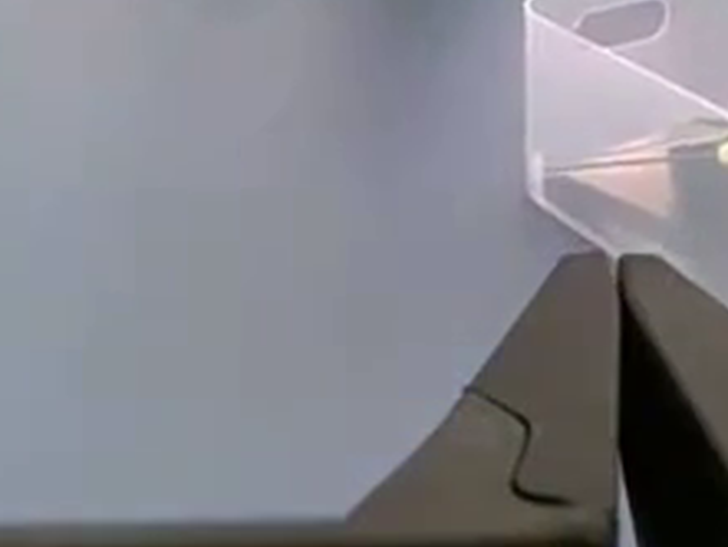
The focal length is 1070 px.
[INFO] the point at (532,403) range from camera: 2.9 inches.
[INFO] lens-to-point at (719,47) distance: 18.5 inches.
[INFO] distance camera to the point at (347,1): 25.0 inches.
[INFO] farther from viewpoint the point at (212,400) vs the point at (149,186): The point at (149,186).
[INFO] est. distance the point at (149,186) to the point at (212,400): 5.4 inches.
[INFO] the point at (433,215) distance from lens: 17.0 inches.
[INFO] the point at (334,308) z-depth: 15.0 inches.
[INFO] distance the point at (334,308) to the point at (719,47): 8.9 inches.
